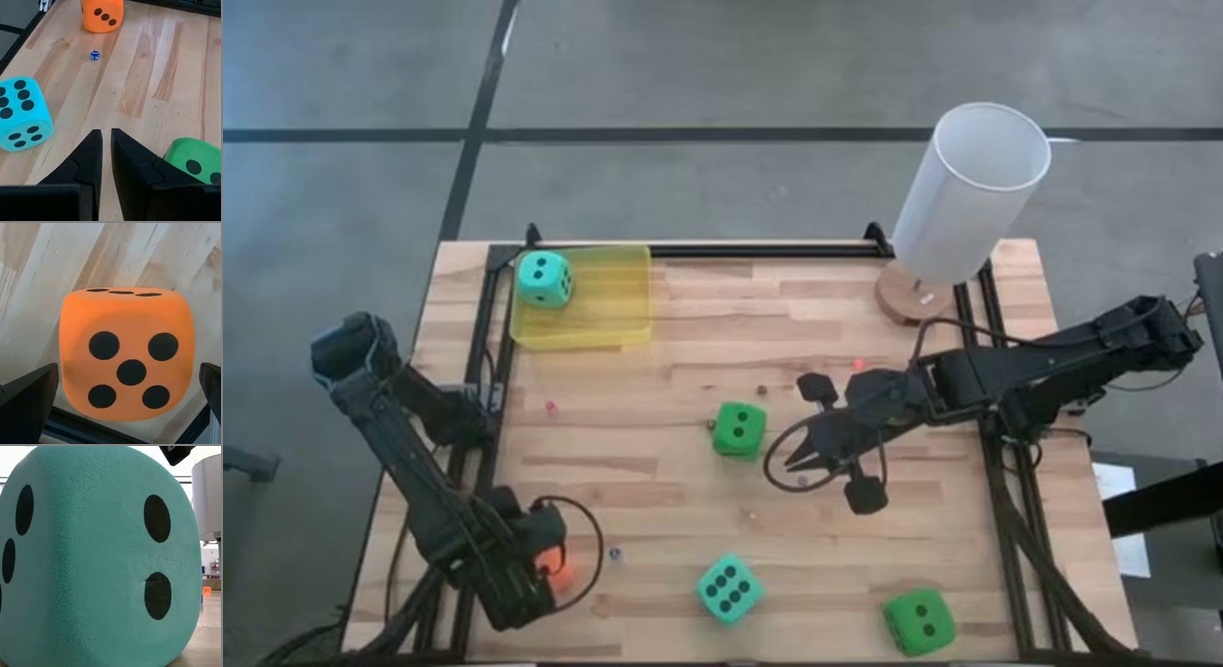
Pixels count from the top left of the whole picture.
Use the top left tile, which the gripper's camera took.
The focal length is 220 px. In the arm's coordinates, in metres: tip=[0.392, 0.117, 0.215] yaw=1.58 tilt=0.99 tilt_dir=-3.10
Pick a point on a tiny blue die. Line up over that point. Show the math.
Tiny blue die: at (94, 55)
Spot straight below the gripper: (106, 216)
Gap right in the image ≈ -0.011 m
Gap up in the image ≈ 0.286 m
Image right, in the arm's axes = (cos(yaw), sin(yaw)) = (cos(1.58), sin(1.58)) = (-0.009, 1.000)
Image up, in the arm's axes = (-sin(yaw), cos(yaw)) = (-1.000, -0.009)
Move = gap right × image right + gap up × image up = -0.011 × (-0.009, 1.000) + 0.286 × (-1.000, -0.009) = (-0.286, -0.014) m
New position = tip + move = (0.392, 0.117) + (-0.286, -0.014) = (0.106, 0.103) m
Distance to move = √((-0.286)² + (-0.014)²) = 0.286 m
Lined up before the move (within 0.02 m)? 0.286 ≥ 0.02, so no
